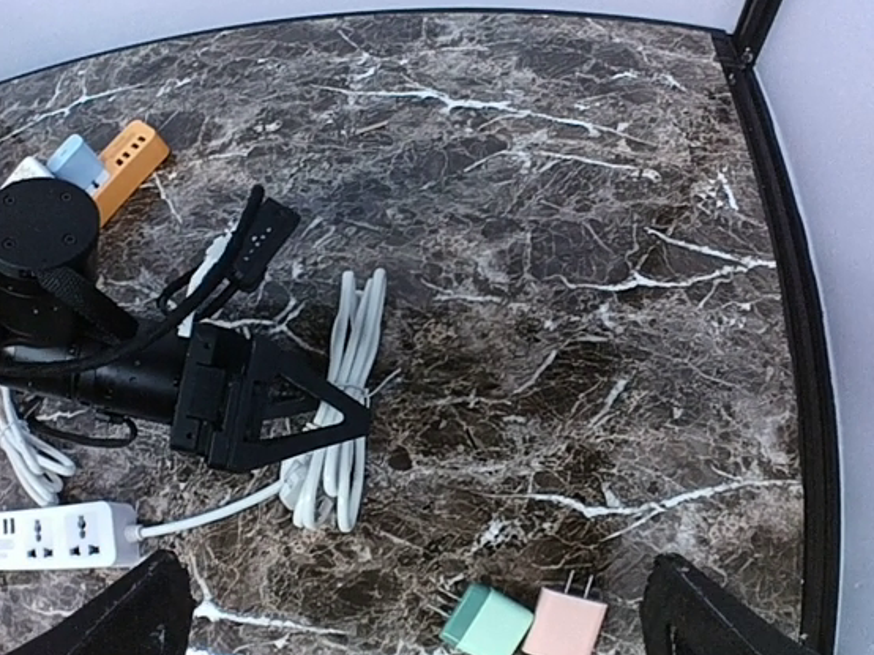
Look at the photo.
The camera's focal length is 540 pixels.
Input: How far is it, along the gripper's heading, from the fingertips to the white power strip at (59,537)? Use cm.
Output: 15.7 centimetres.
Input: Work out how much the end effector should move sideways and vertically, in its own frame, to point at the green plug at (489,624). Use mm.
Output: Right 42 millimetres / down 198 millimetres.
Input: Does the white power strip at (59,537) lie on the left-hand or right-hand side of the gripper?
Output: Left.
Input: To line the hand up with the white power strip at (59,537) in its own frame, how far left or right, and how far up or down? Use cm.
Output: Left 27.2 centimetres / down 20.2 centimetres.
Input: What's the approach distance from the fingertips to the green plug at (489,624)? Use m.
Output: 0.115 metres.
